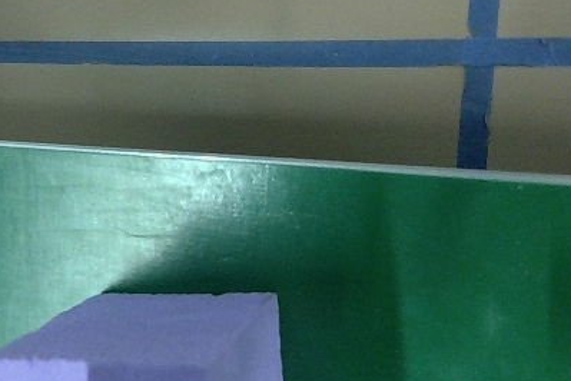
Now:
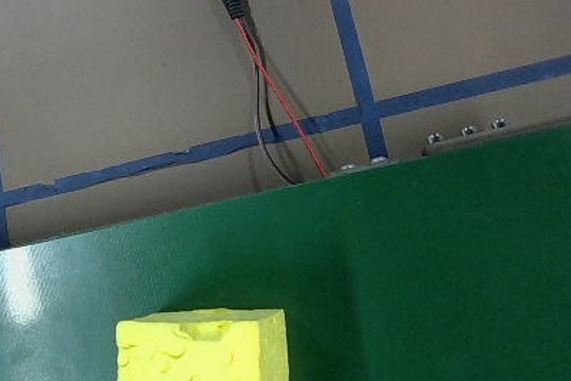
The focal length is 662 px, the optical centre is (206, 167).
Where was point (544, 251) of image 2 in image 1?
out of view
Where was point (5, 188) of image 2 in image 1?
[497, 30]
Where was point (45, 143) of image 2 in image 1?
out of view
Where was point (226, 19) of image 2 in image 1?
out of view
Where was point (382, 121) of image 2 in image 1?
out of view
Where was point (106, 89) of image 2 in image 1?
out of view
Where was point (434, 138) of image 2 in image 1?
out of view
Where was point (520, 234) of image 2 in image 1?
out of view
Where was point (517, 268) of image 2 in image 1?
out of view
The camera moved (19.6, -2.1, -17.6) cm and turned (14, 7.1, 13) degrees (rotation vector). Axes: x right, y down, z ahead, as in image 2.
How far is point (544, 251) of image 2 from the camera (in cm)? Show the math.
In image 1: out of view, so can't triangulate
Depth by eye ≈ 28.0 cm
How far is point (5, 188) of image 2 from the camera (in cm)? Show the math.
In image 1: (497, 30)
Lens distortion: small
Corrected for the turn = (497, 30) rotated by (-14, -7.1, -13) degrees = (380, 146)
Shift in x = 380 - 5 = 375 px
Pixels from centre = 380 - 206 = 174 px
Depth = (focal length × move right - pixels from centre × move ahead) / shift = (662 × 19.6 - 174 × (-17.6)) / 375 = (12975.2 - (-3062.4)) / 375 = 16037.6 / 375 = 42.8 cm
